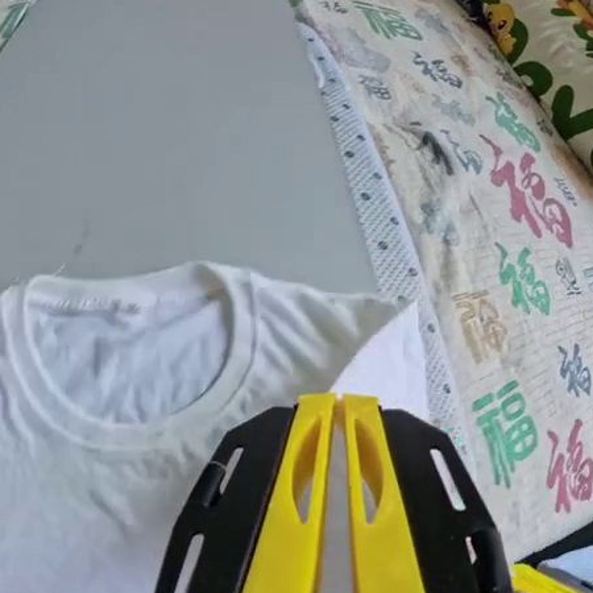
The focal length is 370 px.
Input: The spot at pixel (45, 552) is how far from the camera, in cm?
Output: 22.3 centimeters
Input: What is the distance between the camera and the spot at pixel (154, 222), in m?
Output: 0.387 meters
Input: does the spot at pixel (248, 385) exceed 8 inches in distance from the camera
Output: yes
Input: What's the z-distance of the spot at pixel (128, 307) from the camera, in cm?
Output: 33.0 centimeters
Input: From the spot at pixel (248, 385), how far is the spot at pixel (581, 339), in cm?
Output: 59.7 centimeters
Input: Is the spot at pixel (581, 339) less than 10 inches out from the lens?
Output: no
